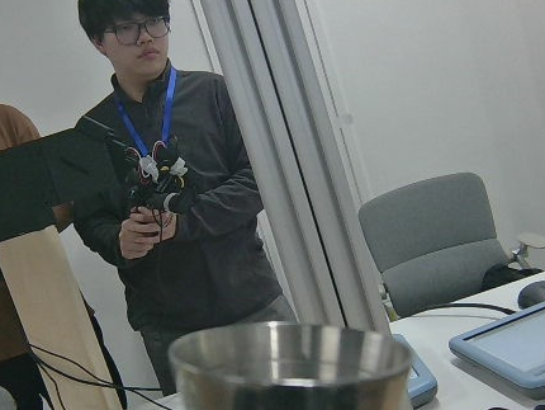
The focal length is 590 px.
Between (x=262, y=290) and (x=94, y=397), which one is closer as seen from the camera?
(x=94, y=397)

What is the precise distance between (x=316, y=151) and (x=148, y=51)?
100.9 centimetres

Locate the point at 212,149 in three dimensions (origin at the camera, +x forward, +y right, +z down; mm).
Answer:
(1398, -143, -131)

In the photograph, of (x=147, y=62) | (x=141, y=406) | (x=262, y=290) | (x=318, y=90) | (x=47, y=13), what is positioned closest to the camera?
(x=318, y=90)

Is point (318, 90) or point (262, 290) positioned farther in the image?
point (262, 290)

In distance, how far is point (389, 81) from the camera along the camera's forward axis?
8.019ft

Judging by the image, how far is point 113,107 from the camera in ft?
4.710

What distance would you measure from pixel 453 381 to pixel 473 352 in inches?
2.11

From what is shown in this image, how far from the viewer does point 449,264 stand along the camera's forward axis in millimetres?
2029

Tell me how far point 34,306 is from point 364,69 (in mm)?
1765

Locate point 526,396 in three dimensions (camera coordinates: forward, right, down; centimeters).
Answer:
(77.9, 33.3, 25.1)

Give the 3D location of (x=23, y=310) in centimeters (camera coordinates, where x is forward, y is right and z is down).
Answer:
(101.3, -44.2, 18.6)

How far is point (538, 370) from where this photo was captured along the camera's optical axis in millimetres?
782

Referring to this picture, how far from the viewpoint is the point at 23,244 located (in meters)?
1.009

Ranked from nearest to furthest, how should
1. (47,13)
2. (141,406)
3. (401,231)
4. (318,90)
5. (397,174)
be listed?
1. (318,90)
2. (141,406)
3. (401,231)
4. (47,13)
5. (397,174)

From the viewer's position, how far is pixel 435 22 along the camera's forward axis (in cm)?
246.5

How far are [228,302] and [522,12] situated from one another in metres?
1.880

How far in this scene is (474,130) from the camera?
8.257 ft

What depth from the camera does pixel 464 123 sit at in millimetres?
2508

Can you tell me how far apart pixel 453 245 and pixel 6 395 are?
1498 mm

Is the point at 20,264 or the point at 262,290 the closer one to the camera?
the point at 20,264

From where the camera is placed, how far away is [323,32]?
238.6 centimetres

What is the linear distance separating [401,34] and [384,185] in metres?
0.603
